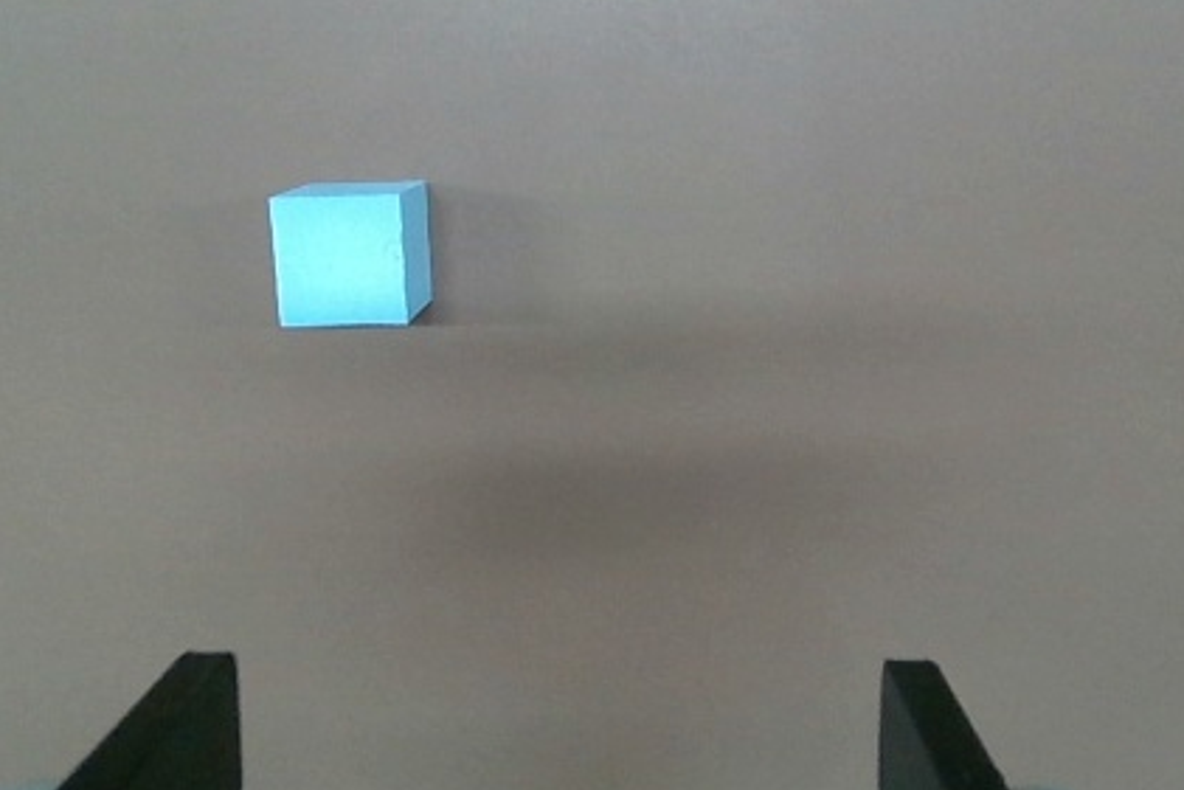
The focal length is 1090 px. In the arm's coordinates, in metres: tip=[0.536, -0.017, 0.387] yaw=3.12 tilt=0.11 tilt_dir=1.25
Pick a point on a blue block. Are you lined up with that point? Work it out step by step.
Blue block: at (352, 240)
Spot straight below the gripper: (636, 245)
Error right in the picture ≈ -0.126 m
Error up in the picture ≈ 0.014 m
Picture right, in the arm's axes = (cos(yaw), sin(yaw)) = (cos(3.12), sin(3.12)) = (-1.000, 0.022)
Picture up, in the arm's axes = (-sin(yaw), cos(yaw)) = (-0.022, -1.000)
Move = error right × picture right + error up × picture up = -0.126 × (-1.000, 0.022) + 0.014 × (-0.022, -1.000) = (0.126, -0.017) m
New position = tip + move = (0.536, -0.017) + (0.126, -0.017) = (0.662, -0.034) m
Distance to move = √(0.126² + (-0.017)²) = 0.127 m
Lined up (within 0.02 m)? 0.127 ≥ 0.02, so no
